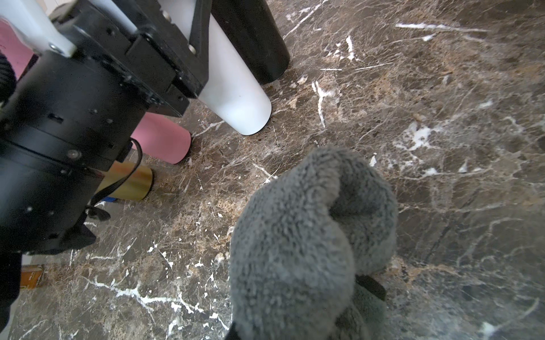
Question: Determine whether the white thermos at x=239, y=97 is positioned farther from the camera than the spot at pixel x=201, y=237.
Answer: no

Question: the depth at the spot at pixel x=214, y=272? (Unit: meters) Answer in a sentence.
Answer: Looking through the camera, the spot at pixel x=214, y=272 is about 0.246 m away.

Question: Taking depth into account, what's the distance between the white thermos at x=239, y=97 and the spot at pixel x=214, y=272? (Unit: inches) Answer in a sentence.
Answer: Between the white thermos at x=239, y=97 and the spot at pixel x=214, y=272, the distance is 8.2 in.

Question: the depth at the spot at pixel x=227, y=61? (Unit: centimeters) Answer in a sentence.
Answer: The range from the camera to the spot at pixel x=227, y=61 is 18.9 cm.

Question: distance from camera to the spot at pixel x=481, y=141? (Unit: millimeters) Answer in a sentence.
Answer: From where the picture was taken, the spot at pixel x=481, y=141 is about 166 mm away.

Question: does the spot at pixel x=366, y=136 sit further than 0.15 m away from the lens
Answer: yes

